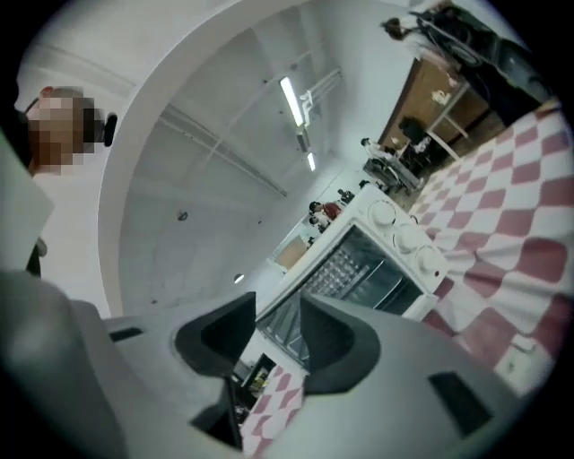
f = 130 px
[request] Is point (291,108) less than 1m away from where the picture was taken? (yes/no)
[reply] no
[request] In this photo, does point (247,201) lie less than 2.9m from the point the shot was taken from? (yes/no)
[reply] no
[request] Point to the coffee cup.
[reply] not found
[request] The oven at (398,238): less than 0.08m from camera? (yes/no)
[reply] no
